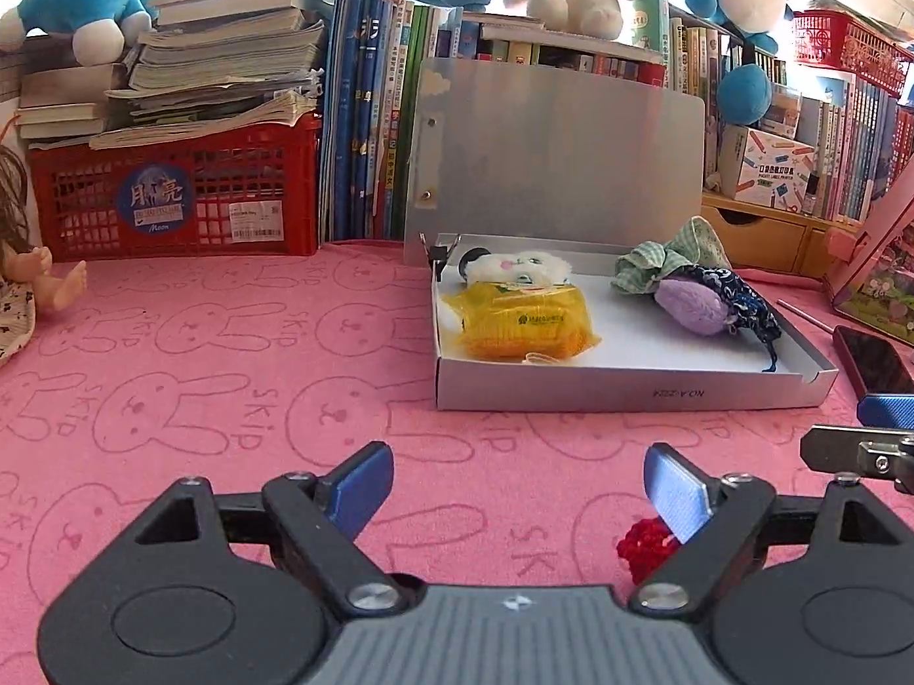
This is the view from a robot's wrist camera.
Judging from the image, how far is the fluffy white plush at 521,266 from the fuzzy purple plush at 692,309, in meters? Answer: 0.14 meters
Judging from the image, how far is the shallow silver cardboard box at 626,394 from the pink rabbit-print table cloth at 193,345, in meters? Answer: 0.30 meters
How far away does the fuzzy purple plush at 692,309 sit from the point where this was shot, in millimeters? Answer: 380 millimeters
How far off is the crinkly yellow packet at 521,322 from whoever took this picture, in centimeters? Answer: 31 centimeters
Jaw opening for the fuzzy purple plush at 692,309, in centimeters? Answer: 4 centimeters
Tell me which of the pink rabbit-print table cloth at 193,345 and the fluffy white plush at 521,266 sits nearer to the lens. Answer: The pink rabbit-print table cloth
